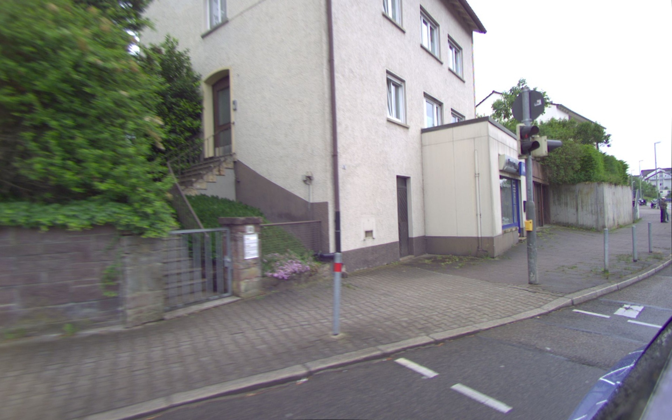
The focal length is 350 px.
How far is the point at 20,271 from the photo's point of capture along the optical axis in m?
3.83

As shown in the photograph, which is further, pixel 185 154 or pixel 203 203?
pixel 185 154

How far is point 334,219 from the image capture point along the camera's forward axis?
24.4 feet

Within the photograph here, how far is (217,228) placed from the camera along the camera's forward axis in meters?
5.43

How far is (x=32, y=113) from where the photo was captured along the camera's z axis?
12.8 ft

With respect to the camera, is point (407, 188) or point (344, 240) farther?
point (407, 188)

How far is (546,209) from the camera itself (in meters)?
20.6

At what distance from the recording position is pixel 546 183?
68.1 ft

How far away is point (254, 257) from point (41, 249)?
2.75 metres

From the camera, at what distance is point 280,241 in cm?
719

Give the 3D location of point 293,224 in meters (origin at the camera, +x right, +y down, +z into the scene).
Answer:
(-0.88, 0.41, 7.94)

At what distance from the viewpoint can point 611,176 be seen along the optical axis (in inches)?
785

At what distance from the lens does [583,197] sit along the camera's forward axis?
1972cm

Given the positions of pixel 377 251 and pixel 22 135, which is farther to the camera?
pixel 377 251

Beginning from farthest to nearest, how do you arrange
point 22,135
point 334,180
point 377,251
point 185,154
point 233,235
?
point 185,154 → point 377,251 → point 334,180 → point 233,235 → point 22,135

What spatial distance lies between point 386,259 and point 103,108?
269 inches

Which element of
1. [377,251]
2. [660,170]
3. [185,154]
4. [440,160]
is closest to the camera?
[377,251]

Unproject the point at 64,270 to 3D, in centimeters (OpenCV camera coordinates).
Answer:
(-308, 71, 400)

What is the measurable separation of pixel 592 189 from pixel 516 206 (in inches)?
399

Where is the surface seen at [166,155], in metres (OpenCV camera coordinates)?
(-4.57, -1.34, 9.62)

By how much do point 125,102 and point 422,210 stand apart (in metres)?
8.48

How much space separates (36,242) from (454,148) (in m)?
9.90

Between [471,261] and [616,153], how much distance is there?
23271mm
